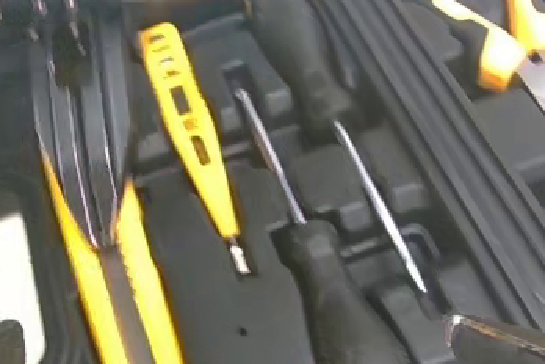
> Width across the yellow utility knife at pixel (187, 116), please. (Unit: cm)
1.6 cm.
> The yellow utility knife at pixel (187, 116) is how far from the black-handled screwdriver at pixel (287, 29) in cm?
5.5 cm.
